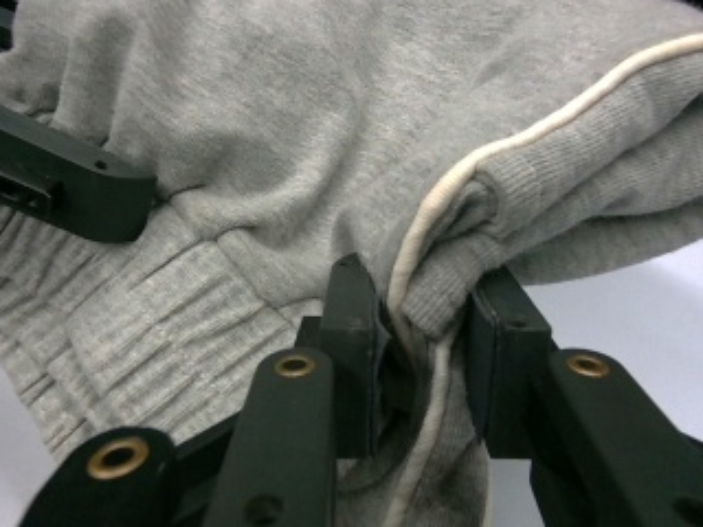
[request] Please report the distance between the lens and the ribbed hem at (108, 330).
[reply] About 11.1 cm.
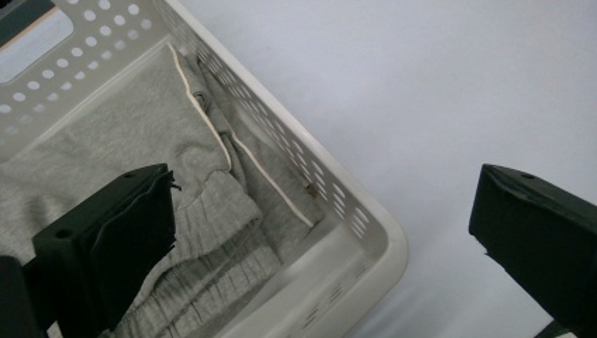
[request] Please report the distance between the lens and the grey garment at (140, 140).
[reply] About 23.0 cm.
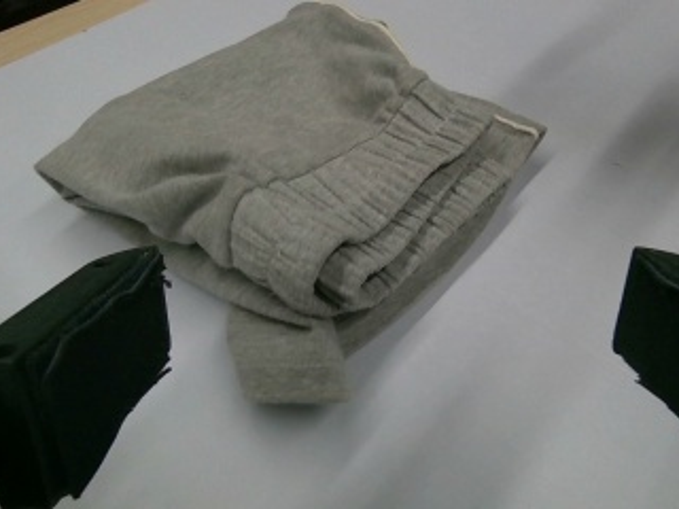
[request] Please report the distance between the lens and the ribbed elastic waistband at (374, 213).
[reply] About 19.5 cm.
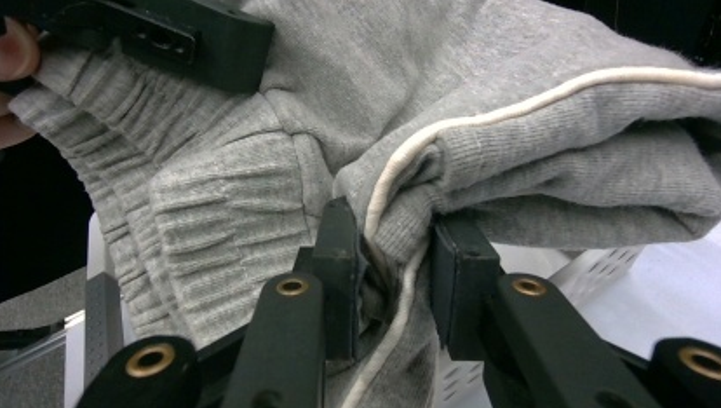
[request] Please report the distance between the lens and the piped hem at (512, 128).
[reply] About 6.7 cm.
